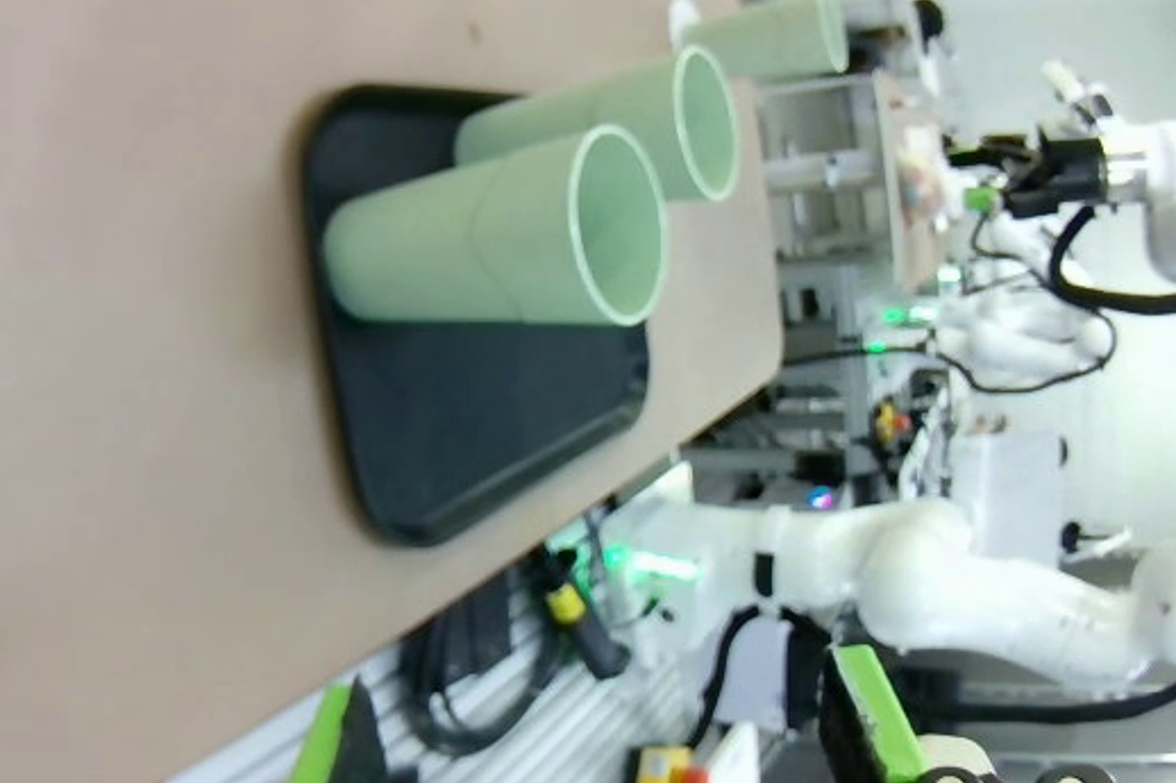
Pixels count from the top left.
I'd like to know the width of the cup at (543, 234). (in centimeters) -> 7.3 cm
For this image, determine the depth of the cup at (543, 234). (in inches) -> 12.8 in
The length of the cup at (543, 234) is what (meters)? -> 0.168 m
